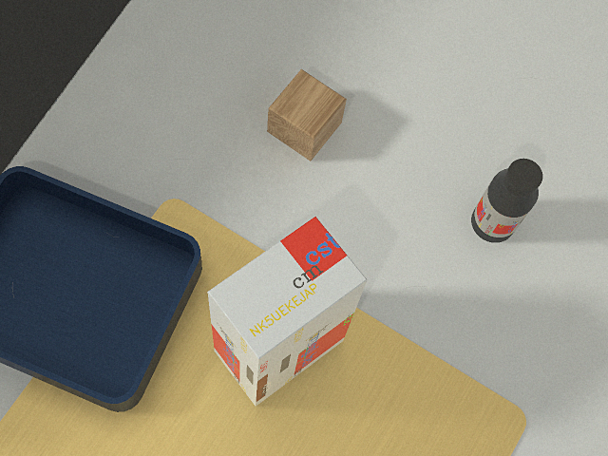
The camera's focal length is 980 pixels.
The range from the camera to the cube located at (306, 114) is 35 inches.
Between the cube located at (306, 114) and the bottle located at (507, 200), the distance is 8 inches.
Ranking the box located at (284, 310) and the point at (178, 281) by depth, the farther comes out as the point at (178, 281).
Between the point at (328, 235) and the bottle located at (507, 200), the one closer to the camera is the point at (328, 235).
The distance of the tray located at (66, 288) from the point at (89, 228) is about 2 inches.
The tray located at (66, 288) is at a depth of 34 inches.
